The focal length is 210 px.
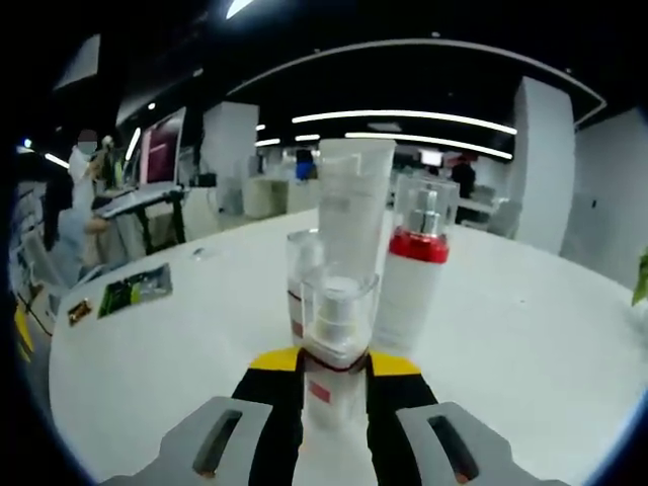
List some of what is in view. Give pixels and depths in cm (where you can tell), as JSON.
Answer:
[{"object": "small clear-capped pump bottle", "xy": [334, 349]}, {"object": "tall translucent tube", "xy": [353, 218], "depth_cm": 13.6}]

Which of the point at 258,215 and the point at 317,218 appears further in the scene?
the point at 258,215

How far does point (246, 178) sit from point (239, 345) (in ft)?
12.12

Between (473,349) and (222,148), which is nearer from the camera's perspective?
(473,349)

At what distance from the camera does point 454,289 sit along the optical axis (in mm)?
319

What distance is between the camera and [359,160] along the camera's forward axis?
4.98 inches

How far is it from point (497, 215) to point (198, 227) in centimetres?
274.3

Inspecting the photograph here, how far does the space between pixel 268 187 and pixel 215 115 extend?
2.04 m

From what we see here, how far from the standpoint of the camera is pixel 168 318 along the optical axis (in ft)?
0.66

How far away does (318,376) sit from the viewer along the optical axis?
0.09 meters

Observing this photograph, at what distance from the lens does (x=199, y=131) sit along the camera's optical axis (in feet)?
10.20

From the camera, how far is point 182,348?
0.540 feet

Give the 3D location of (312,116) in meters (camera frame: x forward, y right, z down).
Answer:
(3.962, -0.543, -2.944)

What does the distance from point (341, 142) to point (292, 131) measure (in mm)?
4876

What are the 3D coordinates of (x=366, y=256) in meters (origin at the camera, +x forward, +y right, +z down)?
(0.143, 0.019, 0.003)

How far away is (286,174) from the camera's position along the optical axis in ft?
9.46

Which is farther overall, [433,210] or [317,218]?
[317,218]

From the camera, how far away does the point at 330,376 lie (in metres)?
0.09
